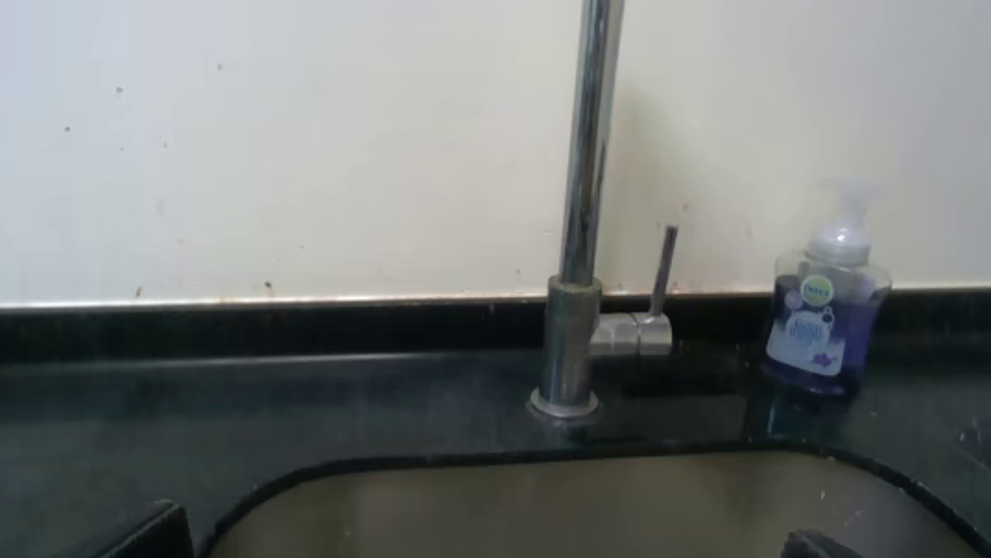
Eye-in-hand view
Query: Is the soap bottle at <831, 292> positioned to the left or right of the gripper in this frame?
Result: Right
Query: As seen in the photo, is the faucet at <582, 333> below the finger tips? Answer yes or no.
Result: No
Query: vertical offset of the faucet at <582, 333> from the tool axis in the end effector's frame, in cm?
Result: Down: 11.7 centimetres
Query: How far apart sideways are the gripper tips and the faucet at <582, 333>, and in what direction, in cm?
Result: Right: 6.1 centimetres
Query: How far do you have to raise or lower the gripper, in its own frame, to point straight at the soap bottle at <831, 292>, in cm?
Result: Down: 11.0 centimetres
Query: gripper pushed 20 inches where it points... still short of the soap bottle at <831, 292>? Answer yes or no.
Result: No
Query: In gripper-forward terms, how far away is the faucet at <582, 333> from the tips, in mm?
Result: 289 millimetres
